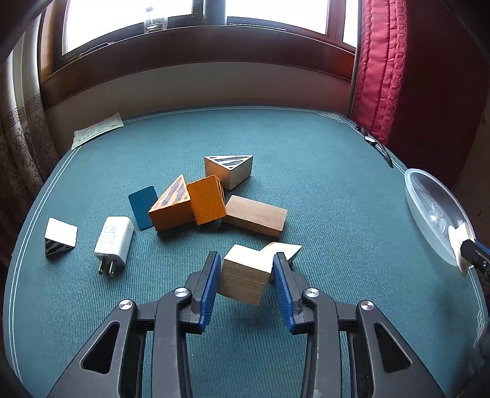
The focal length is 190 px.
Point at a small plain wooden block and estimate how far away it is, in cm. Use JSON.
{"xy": [259, 217], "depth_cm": 17.7}
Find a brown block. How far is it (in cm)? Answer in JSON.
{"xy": [206, 194], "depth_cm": 17.5}
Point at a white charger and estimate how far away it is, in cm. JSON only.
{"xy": [111, 250], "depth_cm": 12.8}
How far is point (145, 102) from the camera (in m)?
0.399
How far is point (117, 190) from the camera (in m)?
0.207
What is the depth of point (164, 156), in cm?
26.2
